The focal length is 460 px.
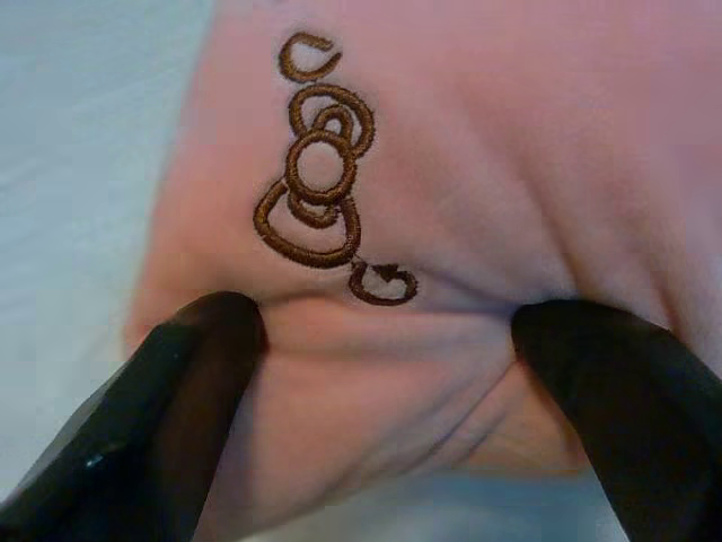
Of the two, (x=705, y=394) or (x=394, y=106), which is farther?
(x=394, y=106)

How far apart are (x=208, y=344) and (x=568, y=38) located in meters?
0.078

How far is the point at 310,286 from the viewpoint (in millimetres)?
90

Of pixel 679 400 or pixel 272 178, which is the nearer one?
pixel 679 400

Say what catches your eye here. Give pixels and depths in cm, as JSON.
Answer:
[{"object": "pink pillow", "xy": [451, 168], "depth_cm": 7.9}]

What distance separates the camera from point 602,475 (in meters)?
0.076

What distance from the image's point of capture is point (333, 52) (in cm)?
8.7

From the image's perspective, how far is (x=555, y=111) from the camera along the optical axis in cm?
7.5

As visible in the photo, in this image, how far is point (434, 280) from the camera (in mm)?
88

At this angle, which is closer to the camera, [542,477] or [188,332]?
[188,332]

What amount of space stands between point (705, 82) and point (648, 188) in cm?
2.1

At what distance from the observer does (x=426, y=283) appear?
0.088 m

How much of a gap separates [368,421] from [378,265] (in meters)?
0.031

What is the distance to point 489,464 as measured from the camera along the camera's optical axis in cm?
10.0

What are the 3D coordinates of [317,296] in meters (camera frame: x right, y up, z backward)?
(-0.009, -0.005, -0.091)

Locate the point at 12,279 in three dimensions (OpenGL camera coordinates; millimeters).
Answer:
(-193, -3, -251)

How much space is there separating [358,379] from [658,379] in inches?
2.02

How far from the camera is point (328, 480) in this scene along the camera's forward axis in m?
0.094
